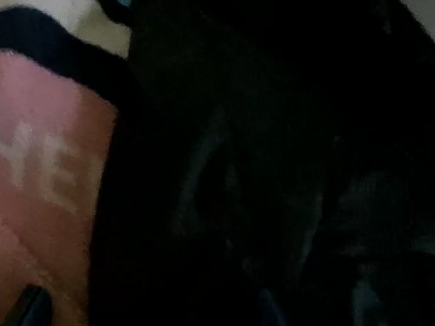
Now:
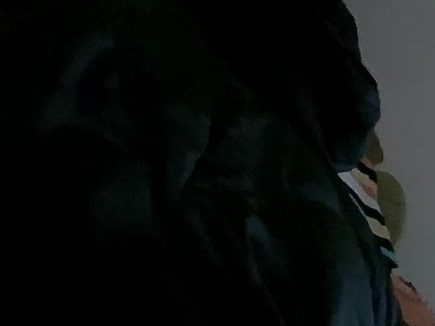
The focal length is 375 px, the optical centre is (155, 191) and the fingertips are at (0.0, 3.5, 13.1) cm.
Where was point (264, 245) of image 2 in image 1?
[373, 310]
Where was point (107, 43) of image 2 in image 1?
[222, 138]
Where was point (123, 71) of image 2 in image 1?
[238, 163]
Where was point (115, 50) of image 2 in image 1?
[230, 144]
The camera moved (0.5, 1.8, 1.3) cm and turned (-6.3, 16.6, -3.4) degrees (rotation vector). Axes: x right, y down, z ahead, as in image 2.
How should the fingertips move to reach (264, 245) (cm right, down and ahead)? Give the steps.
In image 1: (373, 310)
Lens distortion: too large to triangulate
Estimated depth ≈ 12.8 cm
Right of the camera ≈ 3.9 cm
Down from the camera ≈ 1.9 cm
Offset = (right, down, depth) - fingertips = (3.9, 1.9, 12.8) - (0.0, 3.5, 13.1) = (3.9, -1.6, -0.3) cm
Between the fingers? maybe
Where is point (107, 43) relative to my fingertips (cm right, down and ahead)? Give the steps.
In image 1: (222, 138)
Lens distortion: too large to triangulate
Estimated depth ≈ 13.9 cm
Right of the camera ≈ -1.9 cm
Down from the camera ≈ -5.9 cm
Offset = (right, down, depth) - fingertips = (-1.9, -5.9, 13.9) - (0.0, 3.5, 13.1) = (-1.9, -9.4, 0.8) cm
Between the fingers? no
